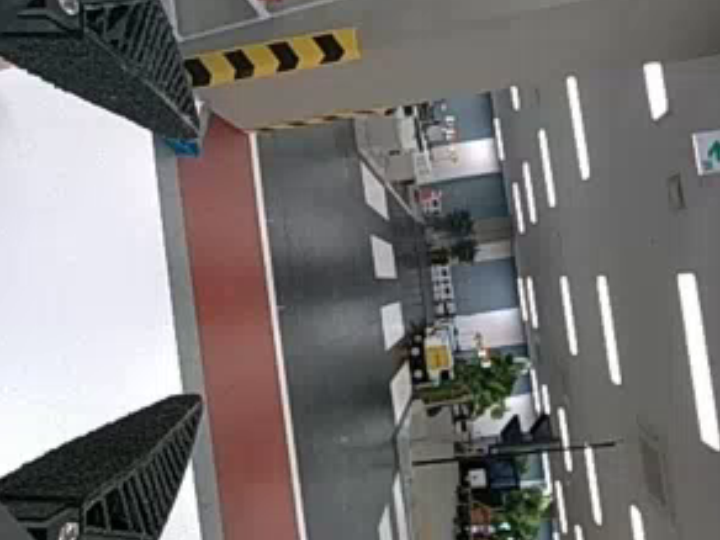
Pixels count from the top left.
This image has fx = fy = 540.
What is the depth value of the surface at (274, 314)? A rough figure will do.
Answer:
3.2 meters
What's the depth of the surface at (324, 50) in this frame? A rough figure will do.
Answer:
2.2 meters
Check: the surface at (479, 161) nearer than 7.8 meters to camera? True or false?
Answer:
False
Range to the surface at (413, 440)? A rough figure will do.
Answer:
7.2 meters
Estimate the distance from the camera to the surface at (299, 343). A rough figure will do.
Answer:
3.6 meters
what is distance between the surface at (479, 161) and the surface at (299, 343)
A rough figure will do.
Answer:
9.6 meters
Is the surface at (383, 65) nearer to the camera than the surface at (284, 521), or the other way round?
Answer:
The surface at (383, 65)
